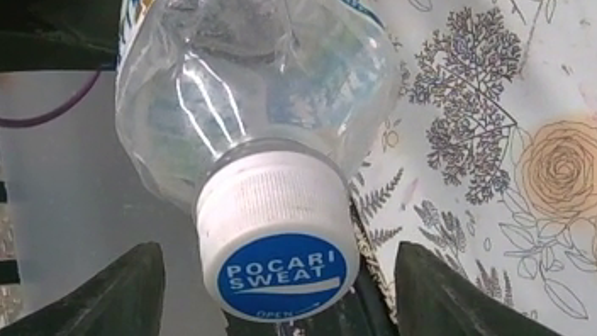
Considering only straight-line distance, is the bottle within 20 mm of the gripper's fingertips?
no
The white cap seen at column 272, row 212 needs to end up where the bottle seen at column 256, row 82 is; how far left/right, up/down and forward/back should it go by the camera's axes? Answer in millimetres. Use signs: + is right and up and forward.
[-4, 26, 24]
